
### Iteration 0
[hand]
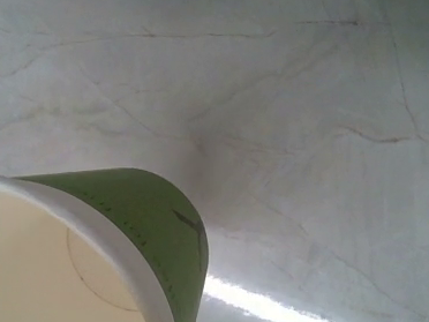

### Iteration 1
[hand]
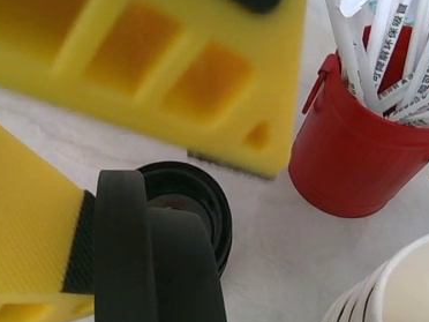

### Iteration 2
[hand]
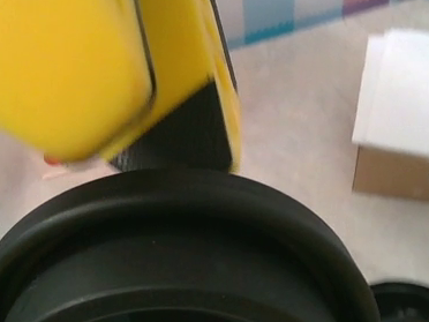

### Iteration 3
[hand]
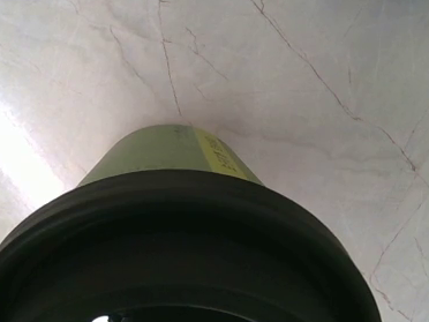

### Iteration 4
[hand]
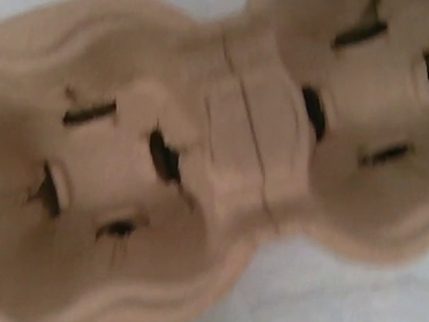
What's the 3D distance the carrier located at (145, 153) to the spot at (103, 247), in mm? 40mm.
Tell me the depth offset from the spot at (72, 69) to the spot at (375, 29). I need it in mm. 25mm.
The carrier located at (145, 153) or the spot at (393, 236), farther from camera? The carrier located at (145, 153).
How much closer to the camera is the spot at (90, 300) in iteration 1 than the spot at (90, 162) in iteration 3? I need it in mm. 108mm.
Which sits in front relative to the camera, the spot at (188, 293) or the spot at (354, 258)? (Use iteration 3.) The spot at (188, 293).
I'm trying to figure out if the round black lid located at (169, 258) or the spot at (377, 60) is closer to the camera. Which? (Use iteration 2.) The round black lid located at (169, 258).
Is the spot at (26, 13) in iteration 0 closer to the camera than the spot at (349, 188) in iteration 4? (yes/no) No.
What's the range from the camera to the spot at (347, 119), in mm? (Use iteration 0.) 216mm.
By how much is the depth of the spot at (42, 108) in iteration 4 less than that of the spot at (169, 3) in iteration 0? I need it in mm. 62mm.
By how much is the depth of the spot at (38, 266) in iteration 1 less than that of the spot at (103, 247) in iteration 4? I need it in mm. 88mm.
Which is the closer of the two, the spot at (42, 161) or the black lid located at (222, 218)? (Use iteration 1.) The spot at (42, 161).
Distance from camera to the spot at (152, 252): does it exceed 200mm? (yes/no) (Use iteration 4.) No.
